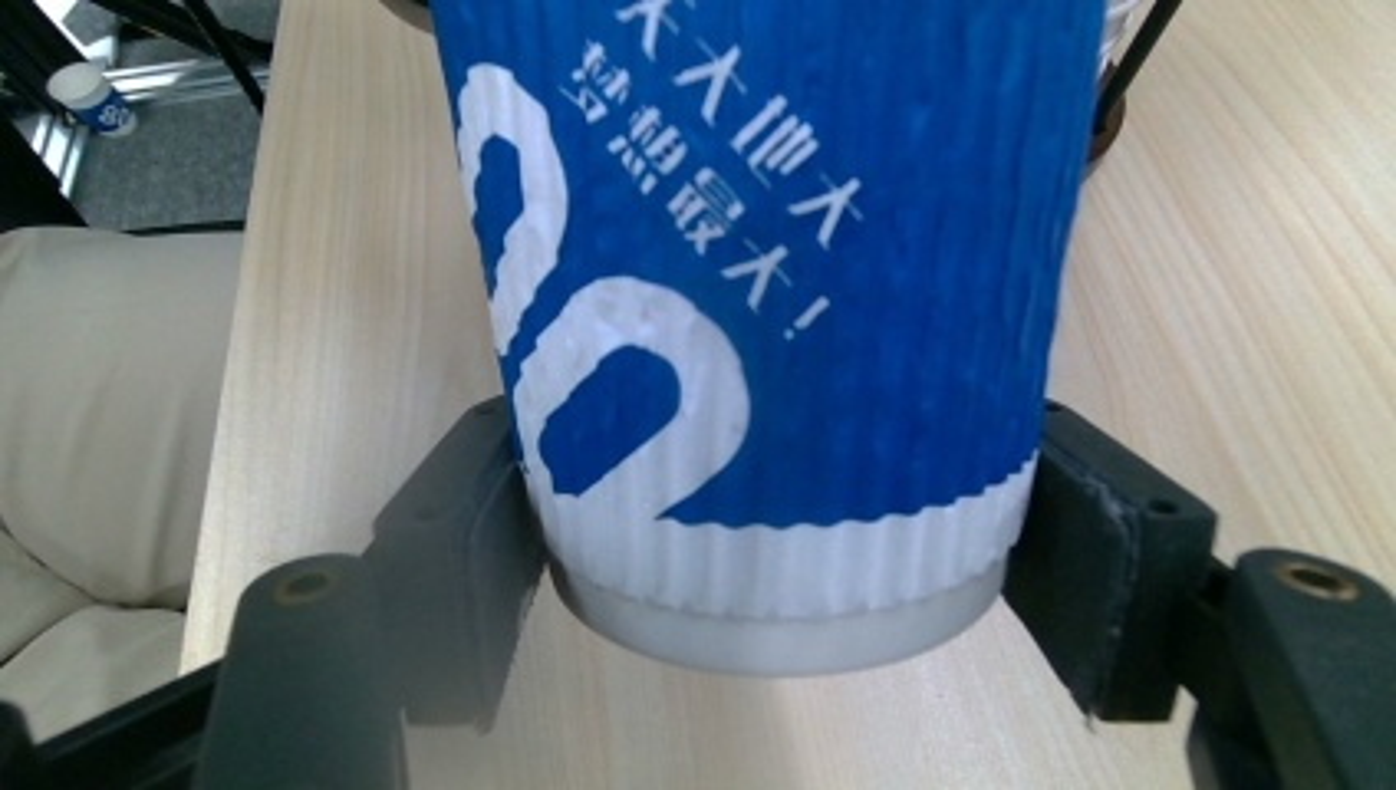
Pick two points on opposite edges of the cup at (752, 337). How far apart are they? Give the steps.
Physical size ≈ 5.3 cm
Edge pixels: (495, 337), (1048, 337)
Apparent size = 1048 - 495 = 553 px
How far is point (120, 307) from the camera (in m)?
0.321
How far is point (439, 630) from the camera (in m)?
0.070
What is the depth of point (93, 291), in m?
0.321
